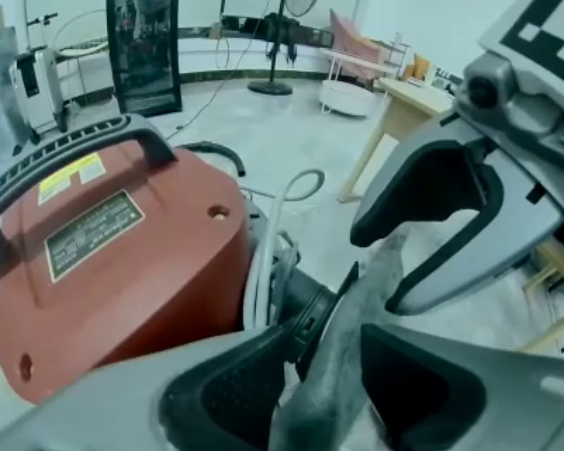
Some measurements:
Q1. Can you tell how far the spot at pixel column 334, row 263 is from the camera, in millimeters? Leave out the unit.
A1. 652

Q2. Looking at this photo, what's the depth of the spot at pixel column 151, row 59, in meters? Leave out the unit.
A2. 0.966

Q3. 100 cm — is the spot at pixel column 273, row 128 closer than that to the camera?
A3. No

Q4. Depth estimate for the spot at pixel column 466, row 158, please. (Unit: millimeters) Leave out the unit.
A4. 96

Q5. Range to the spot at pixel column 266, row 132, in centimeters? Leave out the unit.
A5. 118.7

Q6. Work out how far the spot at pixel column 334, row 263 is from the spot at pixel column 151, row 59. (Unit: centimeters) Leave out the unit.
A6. 146.1

